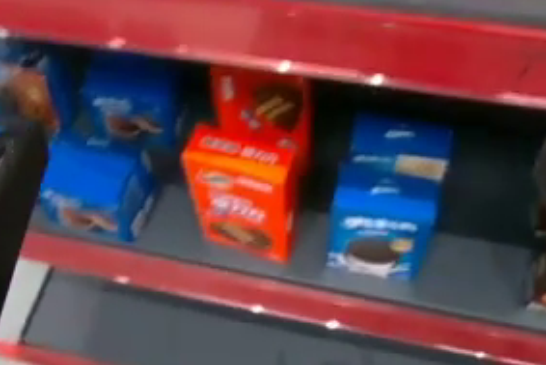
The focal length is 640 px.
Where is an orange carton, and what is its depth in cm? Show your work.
Pixel: (238, 168)
Opposite edges: (188, 179), (294, 207)
Apparent size = √((294 - 188)² + (207 - 179)²) = 110 px
Real size ≈ 10.9 cm
Depth = focal length × real size / apparent size = 640 × 10.9 / 110 = 63.4 cm
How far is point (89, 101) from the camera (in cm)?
77.7
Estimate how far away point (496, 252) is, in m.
0.707
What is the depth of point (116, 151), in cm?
71.1
